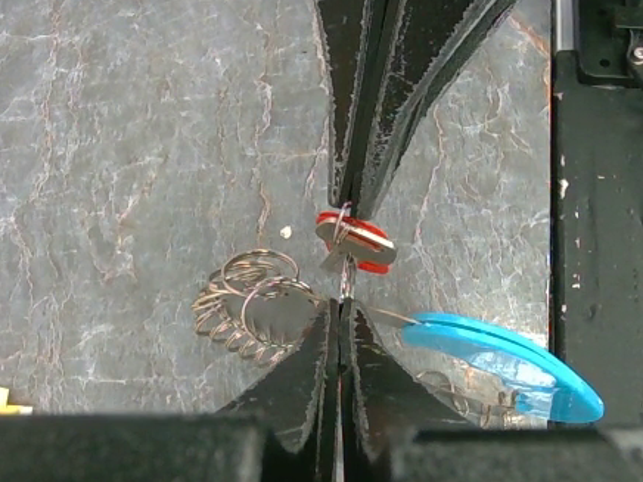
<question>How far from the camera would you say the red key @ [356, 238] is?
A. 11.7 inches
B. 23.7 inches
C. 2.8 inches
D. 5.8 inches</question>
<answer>D.</answer>
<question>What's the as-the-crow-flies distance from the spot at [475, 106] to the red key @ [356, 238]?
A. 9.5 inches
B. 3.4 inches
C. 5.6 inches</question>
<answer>A.</answer>
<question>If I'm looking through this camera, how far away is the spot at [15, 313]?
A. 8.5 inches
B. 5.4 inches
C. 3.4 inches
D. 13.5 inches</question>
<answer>D.</answer>
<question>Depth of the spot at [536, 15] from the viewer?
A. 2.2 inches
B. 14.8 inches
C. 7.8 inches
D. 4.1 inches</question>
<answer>B.</answer>
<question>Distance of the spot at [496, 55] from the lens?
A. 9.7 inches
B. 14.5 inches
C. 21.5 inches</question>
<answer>B.</answer>
